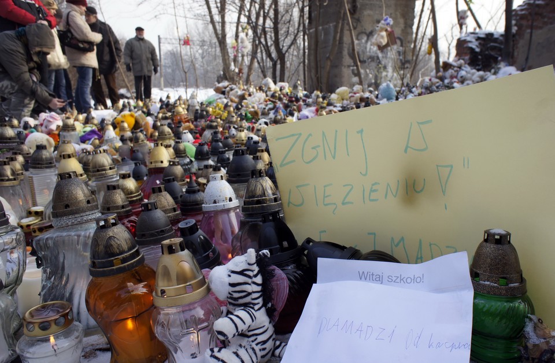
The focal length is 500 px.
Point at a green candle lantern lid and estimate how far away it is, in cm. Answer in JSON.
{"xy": [497, 266], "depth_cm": 66.1}
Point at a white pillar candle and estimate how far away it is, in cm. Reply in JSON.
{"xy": [29, 288], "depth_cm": 82.4}
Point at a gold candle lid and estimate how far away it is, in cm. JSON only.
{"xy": [178, 276], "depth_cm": 66.7}
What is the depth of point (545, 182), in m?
0.698
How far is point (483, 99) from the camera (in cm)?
72.5
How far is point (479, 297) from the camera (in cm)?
67.5
